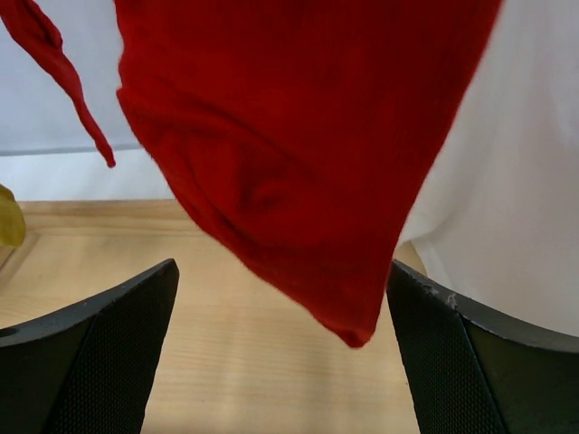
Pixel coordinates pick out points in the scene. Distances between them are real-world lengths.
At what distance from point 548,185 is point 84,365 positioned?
7.82 inches

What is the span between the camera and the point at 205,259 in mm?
378

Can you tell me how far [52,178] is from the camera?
1.713ft

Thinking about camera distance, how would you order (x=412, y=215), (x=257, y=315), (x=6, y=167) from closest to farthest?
(x=412, y=215), (x=257, y=315), (x=6, y=167)

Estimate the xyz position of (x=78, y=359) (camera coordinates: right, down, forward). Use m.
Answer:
(-0.049, 0.032, 0.081)

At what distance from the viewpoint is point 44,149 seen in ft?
1.925

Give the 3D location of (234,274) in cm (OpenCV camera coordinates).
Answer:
(-5.5, 5.5, 36.0)

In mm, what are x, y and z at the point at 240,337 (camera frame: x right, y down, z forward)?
(-44, 105, 316)

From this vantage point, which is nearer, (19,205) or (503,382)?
(503,382)

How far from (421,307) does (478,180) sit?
13.7cm

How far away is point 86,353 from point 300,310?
9.96 inches

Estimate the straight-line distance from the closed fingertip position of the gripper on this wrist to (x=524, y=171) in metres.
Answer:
0.135

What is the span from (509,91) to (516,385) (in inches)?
6.08

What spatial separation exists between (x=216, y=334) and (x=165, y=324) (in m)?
0.195

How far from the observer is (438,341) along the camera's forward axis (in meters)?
0.102

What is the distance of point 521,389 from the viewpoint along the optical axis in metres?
0.066

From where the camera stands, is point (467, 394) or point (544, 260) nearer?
point (467, 394)

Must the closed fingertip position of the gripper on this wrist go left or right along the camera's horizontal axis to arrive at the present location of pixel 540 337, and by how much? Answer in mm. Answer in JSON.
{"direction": "right", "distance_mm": 58}

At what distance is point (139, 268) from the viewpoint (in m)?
0.382

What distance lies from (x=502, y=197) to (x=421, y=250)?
0.137 m

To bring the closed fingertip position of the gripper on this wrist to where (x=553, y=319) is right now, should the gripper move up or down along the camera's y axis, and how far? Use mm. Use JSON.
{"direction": "down", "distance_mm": 30}

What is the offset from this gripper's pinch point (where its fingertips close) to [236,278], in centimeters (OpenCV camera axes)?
(-5.0, 3.8, 20.8)

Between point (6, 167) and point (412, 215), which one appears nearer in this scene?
point (412, 215)

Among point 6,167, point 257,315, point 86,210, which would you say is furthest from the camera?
point 6,167

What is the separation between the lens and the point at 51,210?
0.397 metres

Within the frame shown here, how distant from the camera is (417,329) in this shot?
0.387 feet

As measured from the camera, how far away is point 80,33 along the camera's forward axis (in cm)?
43.6
